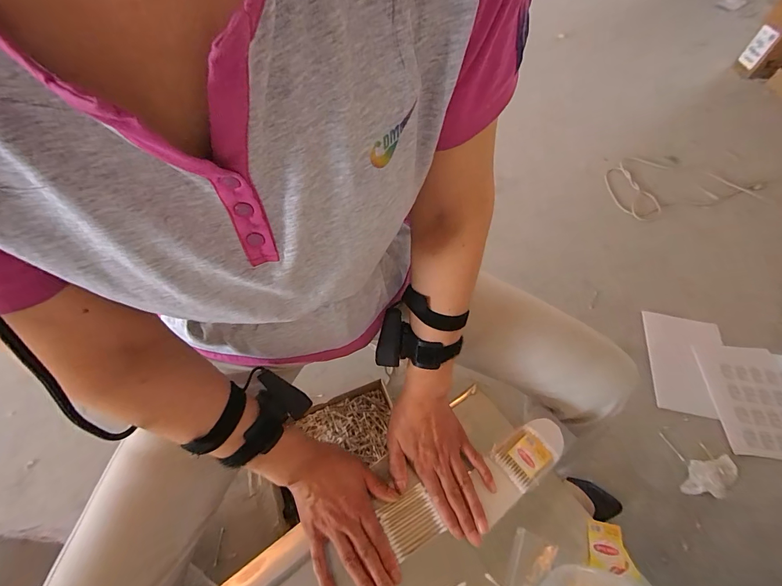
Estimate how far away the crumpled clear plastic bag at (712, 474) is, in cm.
86.3
